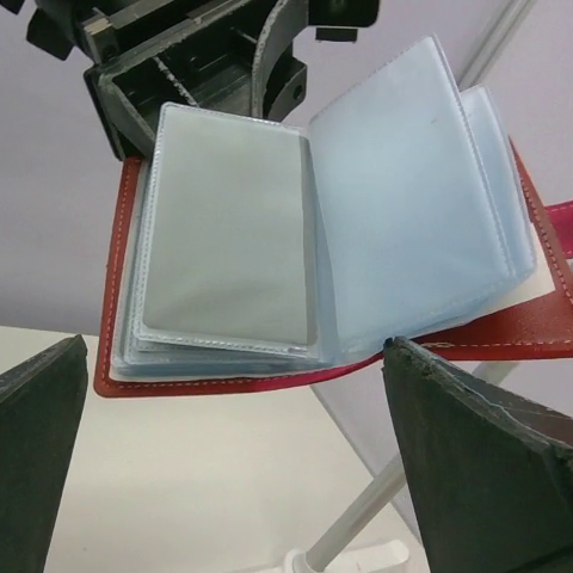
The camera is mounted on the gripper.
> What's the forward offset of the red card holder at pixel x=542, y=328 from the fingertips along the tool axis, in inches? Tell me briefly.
0.5 inches more.
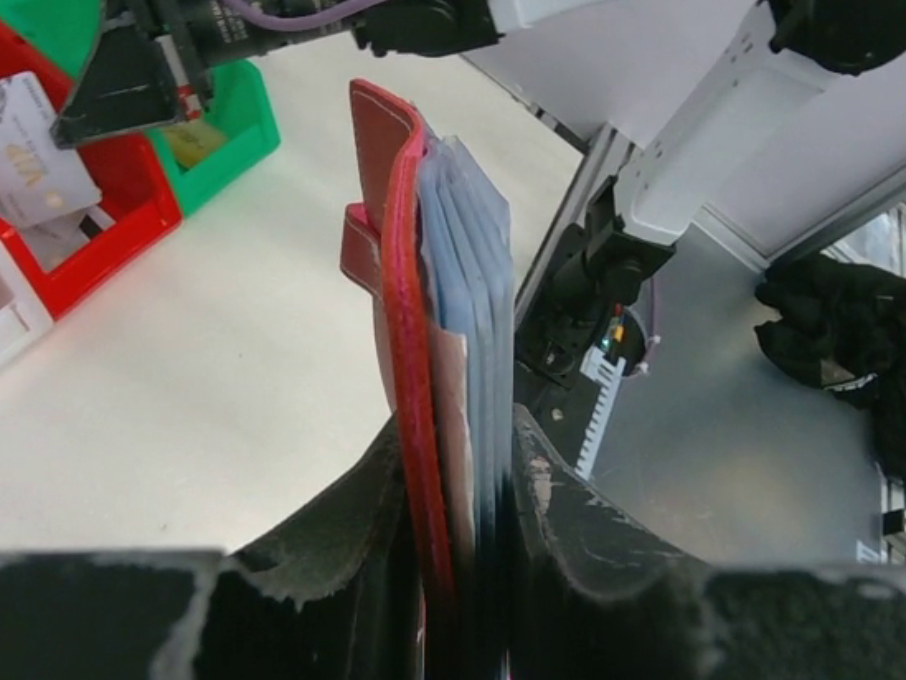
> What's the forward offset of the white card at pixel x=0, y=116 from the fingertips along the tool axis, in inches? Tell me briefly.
12.0 inches more.
